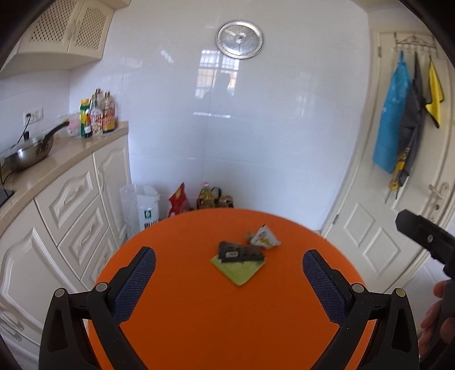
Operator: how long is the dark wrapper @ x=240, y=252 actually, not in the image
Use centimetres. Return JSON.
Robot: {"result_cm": 9.2}
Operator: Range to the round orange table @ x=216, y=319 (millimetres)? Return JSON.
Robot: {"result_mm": 217}
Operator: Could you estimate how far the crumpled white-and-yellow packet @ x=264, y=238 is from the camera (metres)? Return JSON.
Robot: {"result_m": 0.384}
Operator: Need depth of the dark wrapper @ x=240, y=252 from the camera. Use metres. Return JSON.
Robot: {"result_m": 0.340}
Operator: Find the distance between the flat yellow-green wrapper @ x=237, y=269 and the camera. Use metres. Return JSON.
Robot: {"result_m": 0.308}
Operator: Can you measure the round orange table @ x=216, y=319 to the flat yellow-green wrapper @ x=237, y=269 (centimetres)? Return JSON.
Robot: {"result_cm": 10.9}
